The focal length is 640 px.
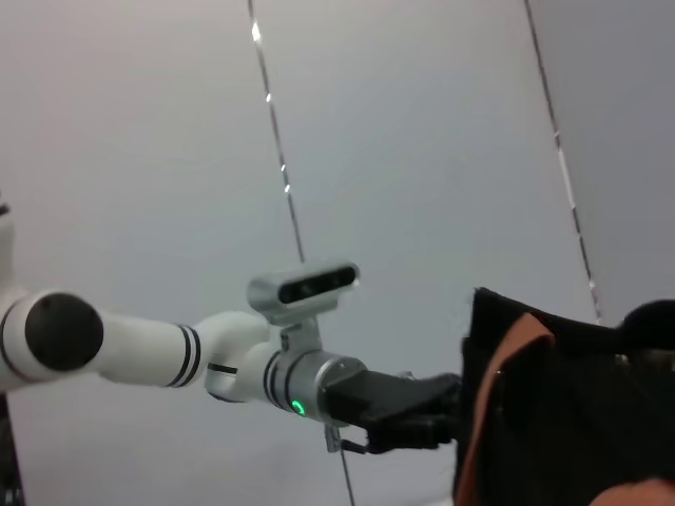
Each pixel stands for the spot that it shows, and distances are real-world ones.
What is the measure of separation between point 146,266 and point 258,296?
0.379 m

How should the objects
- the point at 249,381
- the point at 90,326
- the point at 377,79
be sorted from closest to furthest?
the point at 90,326, the point at 249,381, the point at 377,79

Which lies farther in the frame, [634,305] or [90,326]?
[634,305]

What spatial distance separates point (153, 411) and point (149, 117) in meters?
0.395

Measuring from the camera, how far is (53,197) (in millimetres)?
846

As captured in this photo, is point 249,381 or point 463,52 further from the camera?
point 463,52

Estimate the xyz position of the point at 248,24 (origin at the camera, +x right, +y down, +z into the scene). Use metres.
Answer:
(-0.136, -0.326, 0.912)

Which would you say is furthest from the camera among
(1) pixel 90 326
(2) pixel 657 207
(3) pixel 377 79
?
(3) pixel 377 79

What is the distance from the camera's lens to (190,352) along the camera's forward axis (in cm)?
57.8

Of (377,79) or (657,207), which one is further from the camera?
(377,79)

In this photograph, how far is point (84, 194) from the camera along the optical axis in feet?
2.802

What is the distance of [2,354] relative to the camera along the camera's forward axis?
0.474 metres

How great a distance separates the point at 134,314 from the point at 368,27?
0.527 metres

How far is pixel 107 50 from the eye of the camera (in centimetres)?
87.4

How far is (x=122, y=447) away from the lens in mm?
831

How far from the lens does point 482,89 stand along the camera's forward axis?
964 millimetres

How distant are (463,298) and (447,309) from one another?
0.094 feet

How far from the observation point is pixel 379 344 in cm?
90.5

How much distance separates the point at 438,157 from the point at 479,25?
0.706 ft

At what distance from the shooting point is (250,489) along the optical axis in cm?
85.4

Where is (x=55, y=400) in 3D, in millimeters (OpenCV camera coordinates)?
(-370, 187, 825)

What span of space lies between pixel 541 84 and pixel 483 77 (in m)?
0.093

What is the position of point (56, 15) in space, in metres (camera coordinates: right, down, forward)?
(-0.387, -0.322, 0.866)
